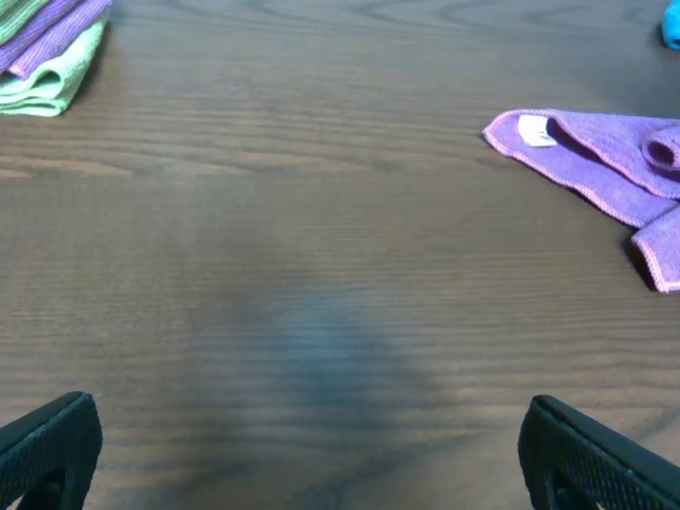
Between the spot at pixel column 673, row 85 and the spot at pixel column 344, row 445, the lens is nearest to the spot at pixel column 344, row 445.
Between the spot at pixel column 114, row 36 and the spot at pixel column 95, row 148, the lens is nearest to the spot at pixel column 95, row 148.
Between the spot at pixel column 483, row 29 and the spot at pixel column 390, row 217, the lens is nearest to the spot at pixel column 390, row 217.
